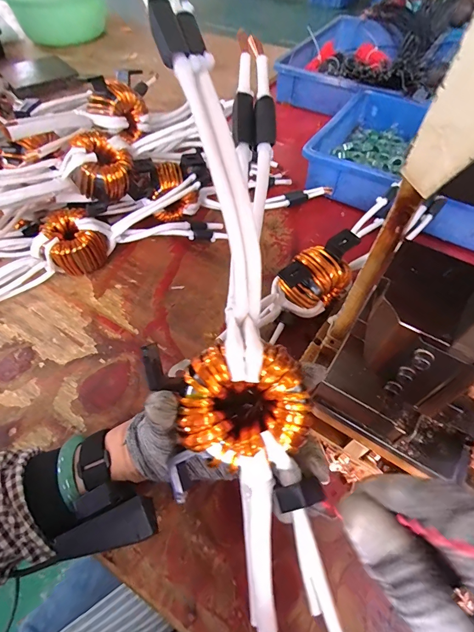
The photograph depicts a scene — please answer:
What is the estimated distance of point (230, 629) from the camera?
0.261 meters

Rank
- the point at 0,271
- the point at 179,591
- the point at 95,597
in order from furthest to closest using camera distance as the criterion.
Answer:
the point at 0,271, the point at 95,597, the point at 179,591

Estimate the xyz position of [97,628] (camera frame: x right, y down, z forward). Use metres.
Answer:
(-0.145, 0.326, 0.335)

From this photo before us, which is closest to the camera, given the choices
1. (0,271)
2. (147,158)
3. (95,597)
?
(95,597)

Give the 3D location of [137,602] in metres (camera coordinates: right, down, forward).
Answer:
(-0.108, 0.313, 0.355)

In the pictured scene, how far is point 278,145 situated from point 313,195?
0.584ft

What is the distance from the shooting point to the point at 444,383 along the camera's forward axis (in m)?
0.212

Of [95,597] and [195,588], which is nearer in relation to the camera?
[195,588]

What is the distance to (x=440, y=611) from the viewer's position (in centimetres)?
12.3

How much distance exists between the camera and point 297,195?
0.595m

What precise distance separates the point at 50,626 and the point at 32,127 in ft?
1.843

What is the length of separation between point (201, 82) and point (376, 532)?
231 mm

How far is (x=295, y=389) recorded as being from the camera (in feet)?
0.626

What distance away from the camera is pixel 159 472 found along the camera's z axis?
26.8 centimetres

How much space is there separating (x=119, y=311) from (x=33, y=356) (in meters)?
0.117

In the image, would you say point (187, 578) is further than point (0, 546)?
Yes

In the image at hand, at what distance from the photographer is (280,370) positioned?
0.618ft

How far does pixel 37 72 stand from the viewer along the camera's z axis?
82.6 cm

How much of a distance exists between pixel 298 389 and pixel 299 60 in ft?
3.149

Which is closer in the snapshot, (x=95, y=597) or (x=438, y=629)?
(x=438, y=629)

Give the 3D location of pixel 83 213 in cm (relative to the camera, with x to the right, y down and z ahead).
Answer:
(-20.2, -13.4, 44.0)

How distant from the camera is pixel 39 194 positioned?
0.412 meters

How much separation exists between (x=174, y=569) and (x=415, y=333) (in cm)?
26.9
